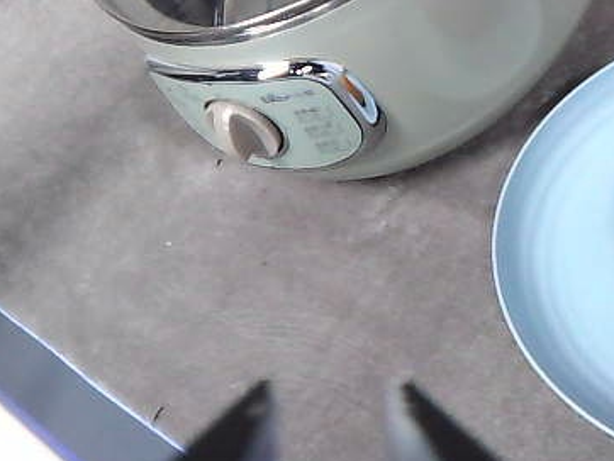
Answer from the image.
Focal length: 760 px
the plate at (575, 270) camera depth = 34 cm
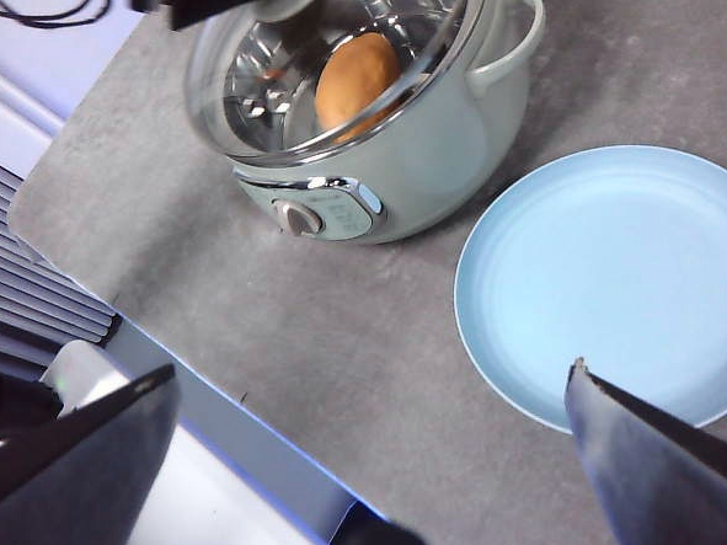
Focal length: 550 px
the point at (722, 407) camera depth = 30 cm
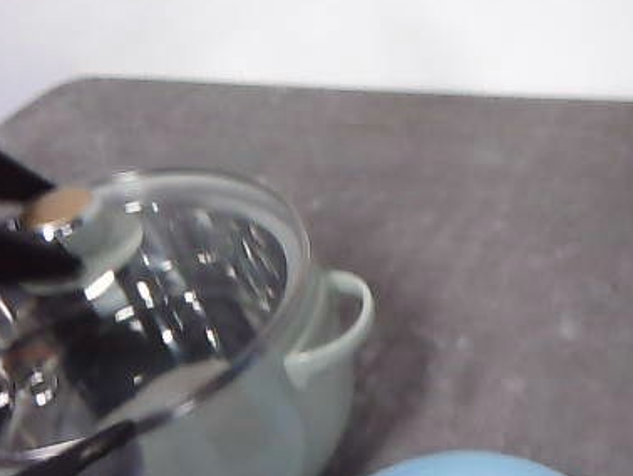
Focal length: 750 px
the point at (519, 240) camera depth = 61 cm
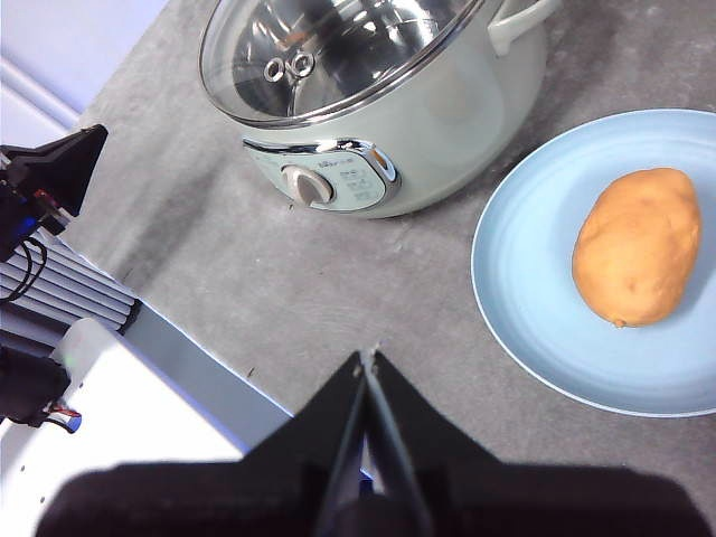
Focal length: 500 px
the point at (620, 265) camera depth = 27 cm
